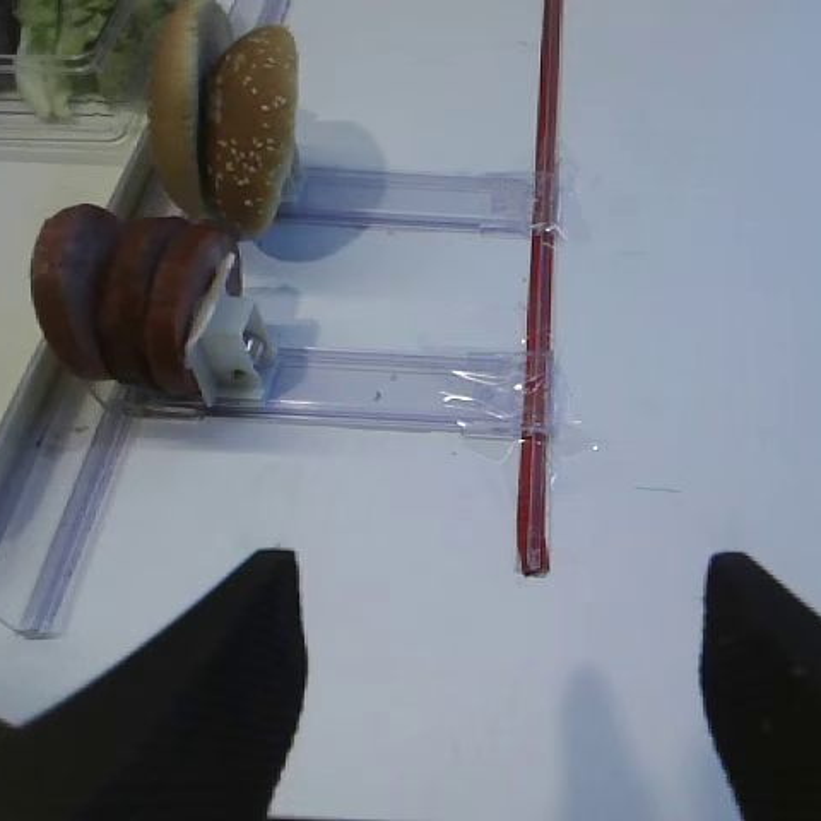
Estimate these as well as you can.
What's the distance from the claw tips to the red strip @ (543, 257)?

The red strip @ (543, 257) lies roughly 11.3 inches from the fingertips.

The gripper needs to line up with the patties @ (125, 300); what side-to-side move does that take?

Lining my fingers up with the patties @ (125, 300) takes a sideways move of 5.2 inches to the left.

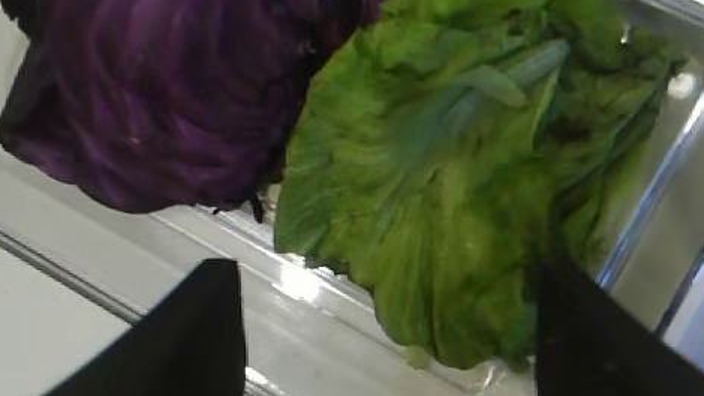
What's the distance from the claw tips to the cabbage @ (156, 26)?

The cabbage @ (156, 26) lies roughly 4.4 inches from the fingertips.

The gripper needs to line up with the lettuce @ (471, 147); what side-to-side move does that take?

Lining my fingers up with the lettuce @ (471, 147) takes a sideways move of 0.8 inches to the right.

